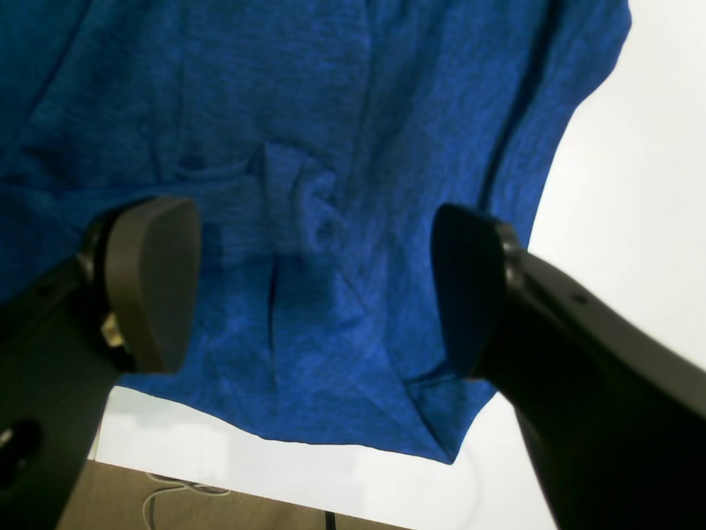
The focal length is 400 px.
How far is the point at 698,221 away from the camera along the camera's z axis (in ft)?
0.64

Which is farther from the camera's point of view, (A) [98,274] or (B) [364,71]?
(B) [364,71]

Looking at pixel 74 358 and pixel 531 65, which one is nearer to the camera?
pixel 74 358

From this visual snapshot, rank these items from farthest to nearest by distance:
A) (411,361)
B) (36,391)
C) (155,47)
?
(411,361)
(155,47)
(36,391)

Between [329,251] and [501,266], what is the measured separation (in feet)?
0.34

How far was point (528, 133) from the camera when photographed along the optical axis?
6.70 inches

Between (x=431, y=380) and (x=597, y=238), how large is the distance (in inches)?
3.84

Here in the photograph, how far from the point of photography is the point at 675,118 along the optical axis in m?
0.18

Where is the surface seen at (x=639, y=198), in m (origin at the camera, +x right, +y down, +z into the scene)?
(0.124, -0.029, 0.189)

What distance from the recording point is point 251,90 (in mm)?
154

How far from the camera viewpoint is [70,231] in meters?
0.15

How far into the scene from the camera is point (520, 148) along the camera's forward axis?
6.75 inches

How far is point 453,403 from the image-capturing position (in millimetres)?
194

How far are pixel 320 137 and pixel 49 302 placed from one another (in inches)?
4.76

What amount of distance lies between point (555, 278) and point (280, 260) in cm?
11.6

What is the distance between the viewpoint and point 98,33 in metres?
0.14

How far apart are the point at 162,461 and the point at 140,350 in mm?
149

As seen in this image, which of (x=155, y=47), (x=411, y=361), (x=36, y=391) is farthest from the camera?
(x=411, y=361)

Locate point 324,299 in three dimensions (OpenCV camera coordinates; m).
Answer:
(-0.013, 0.015, 0.176)

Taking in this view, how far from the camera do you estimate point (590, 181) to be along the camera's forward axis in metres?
0.18

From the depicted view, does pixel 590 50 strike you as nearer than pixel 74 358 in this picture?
No

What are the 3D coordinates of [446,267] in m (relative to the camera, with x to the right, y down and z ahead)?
(0.021, 0.001, 0.096)

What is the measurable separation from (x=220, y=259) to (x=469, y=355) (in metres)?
0.12
